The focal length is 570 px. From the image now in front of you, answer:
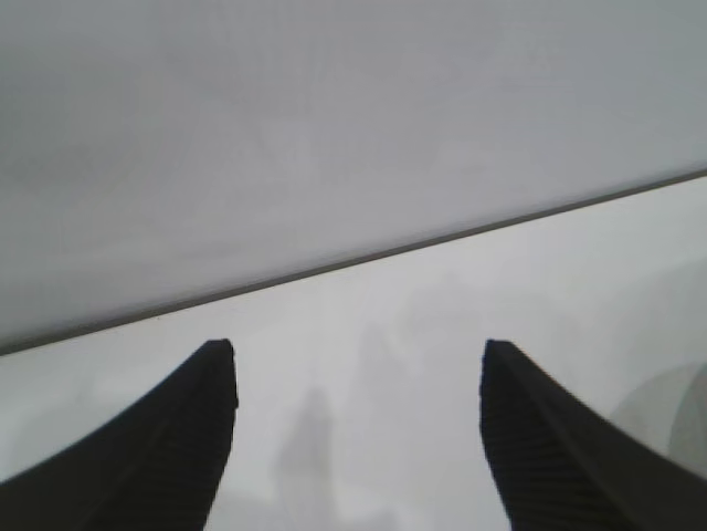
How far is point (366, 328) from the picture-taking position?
0.991 feet

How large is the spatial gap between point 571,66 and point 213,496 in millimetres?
244

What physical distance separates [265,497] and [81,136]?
0.558ft

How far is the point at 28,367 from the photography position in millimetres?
260

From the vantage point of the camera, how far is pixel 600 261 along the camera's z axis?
0.350m

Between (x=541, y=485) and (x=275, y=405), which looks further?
(x=275, y=405)

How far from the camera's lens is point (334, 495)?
26.4 cm

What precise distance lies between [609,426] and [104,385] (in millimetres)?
238

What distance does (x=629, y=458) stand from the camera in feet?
0.254

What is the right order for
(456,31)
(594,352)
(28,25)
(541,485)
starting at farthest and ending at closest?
(594,352) → (456,31) → (28,25) → (541,485)

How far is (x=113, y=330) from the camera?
27.4 cm

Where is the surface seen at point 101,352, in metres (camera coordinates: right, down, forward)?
(-0.121, 0.048, 0.269)

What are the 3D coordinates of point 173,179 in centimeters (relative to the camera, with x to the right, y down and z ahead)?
(-7.8, -3.0, 23.9)

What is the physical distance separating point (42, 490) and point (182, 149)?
176 mm

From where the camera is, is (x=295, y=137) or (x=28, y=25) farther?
(x=295, y=137)

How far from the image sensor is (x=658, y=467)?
75mm

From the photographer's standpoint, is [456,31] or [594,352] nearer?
[456,31]

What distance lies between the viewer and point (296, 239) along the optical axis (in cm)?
31.2

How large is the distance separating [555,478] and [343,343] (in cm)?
21.5

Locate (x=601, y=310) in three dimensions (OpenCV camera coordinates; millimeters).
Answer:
(141, 35, 336)

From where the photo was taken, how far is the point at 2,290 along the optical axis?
0.847 feet

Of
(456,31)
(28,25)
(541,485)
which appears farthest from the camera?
(456,31)
